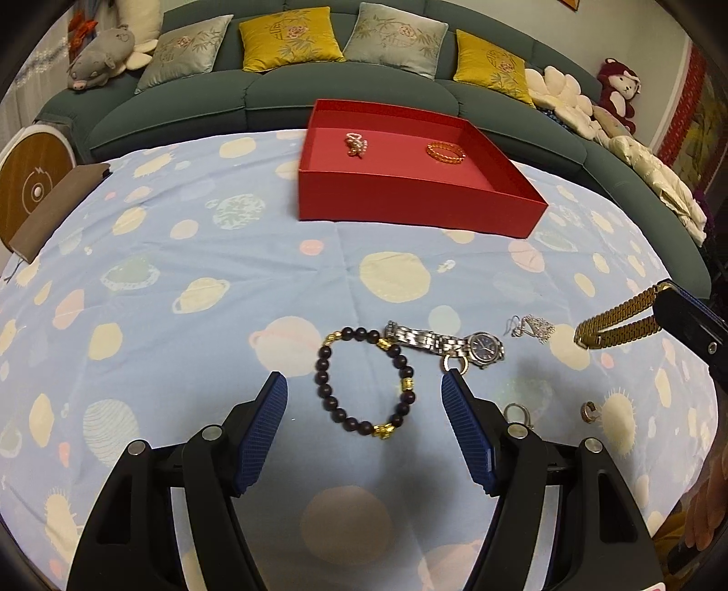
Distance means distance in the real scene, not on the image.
As the crow flies, the point at x=412, y=259 to the point at x=571, y=172 is 49 inches.
Between the point at x=174, y=325 and the point at x=158, y=229, the object deeper in the scene is the point at x=158, y=229.
In this photo, of the point at x=394, y=202 and the point at x=571, y=172, the one closer to the camera is the point at x=394, y=202.
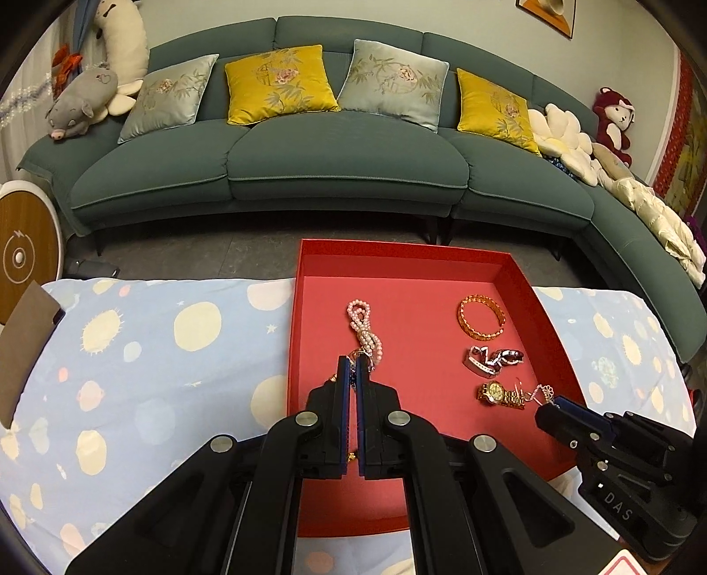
As the crow flies, the point at x=241, y=414 to the point at x=283, y=308 is 4 inches.
Between the point at x=241, y=414 and the point at x=181, y=224, the object deeper in the scene is the point at x=181, y=224.
In this photo, of the point at x=152, y=144 and the point at x=283, y=308, the one closer to the camera is the point at x=283, y=308.
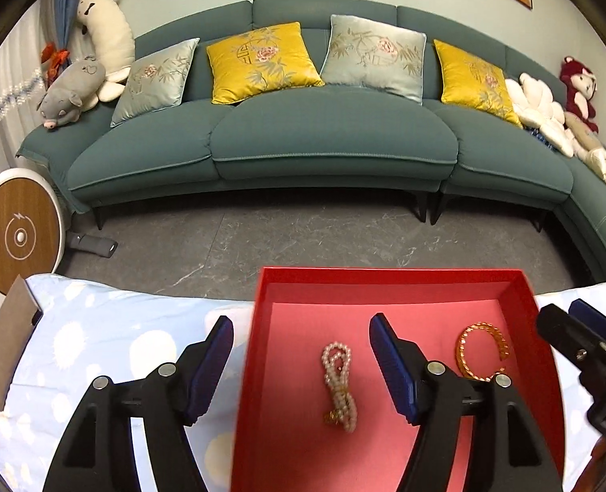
As the crow flies, the point at x=160, y=154 to the point at x=134, y=155 is 4 inches.
Between the point at x=285, y=92 and the point at x=160, y=154, the object deeper in the scene is the point at x=285, y=92.
In this photo, of the point at x=134, y=155 and the point at x=265, y=437, the one closer to the camera is the point at x=265, y=437.
